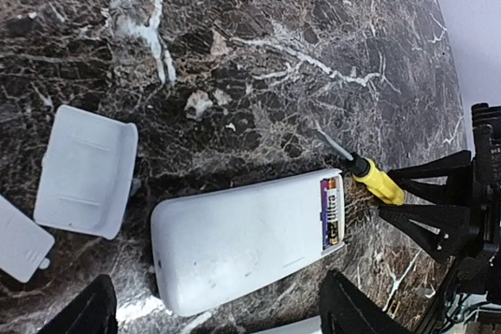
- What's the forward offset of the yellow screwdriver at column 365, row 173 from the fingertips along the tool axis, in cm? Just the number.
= 12.0
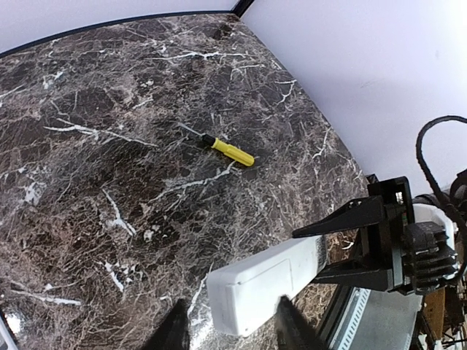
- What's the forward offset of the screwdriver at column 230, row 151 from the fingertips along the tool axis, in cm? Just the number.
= 33.4
